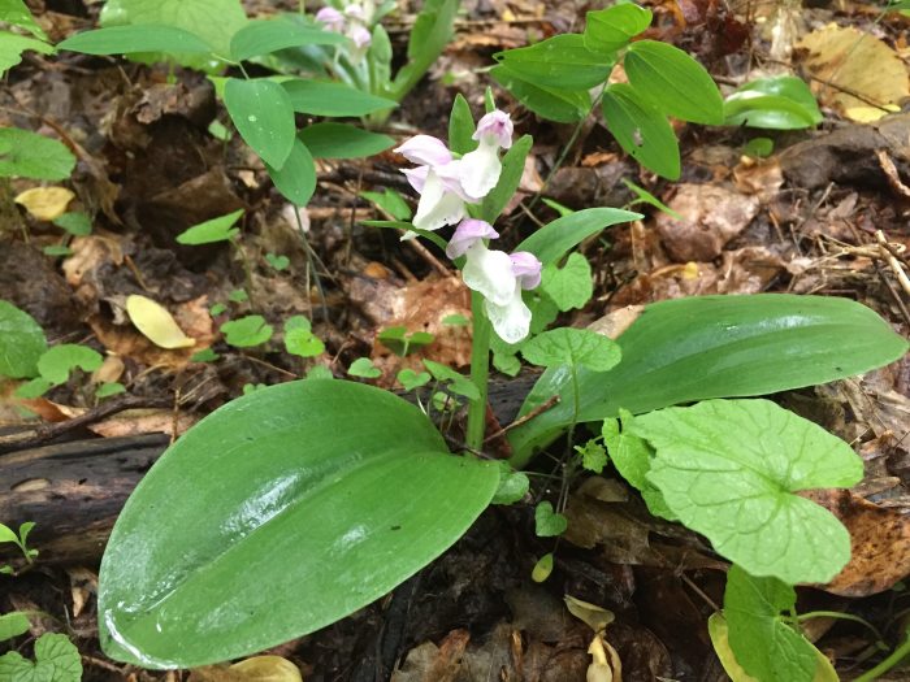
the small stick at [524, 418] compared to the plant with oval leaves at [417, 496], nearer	plant with oval leaves
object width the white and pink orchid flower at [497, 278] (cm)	2
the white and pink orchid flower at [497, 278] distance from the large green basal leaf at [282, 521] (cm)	9
